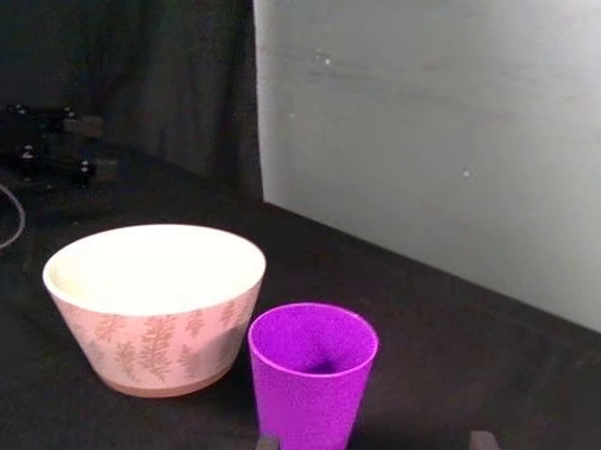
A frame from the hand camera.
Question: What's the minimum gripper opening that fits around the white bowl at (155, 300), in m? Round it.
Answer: I'd put it at 0.11 metres.

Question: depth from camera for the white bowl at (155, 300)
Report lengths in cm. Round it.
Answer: Roughly 36 centimetres from the viewpoint.

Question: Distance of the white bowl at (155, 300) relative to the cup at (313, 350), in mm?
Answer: Straight line: 155 millimetres.

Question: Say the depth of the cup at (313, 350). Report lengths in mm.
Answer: Close to 277 millimetres.

